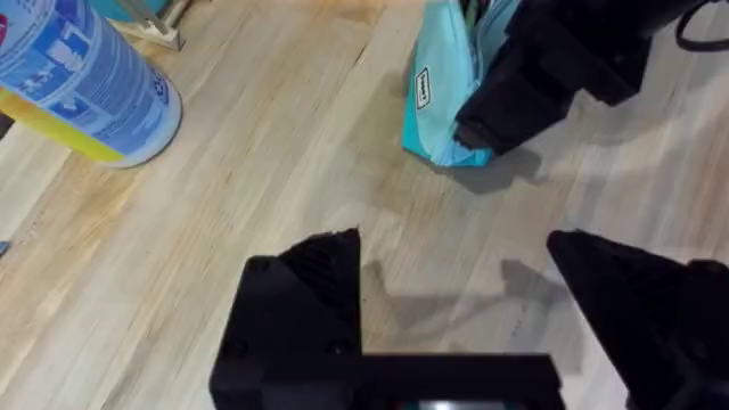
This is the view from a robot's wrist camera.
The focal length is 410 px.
Operator: is point (557, 19) behind point (177, 41) depth-wise
(Y/N)
Robot: N
Operator: Looking at this photo, what's the depth of point (105, 386)? Reply in plain English.
Robot: The camera is 355 millimeters from point (105, 386).
Operator: How far off is point (531, 42) from whoever took this picture? Reply in plain English.
Robot: Maybe 208 millimeters.
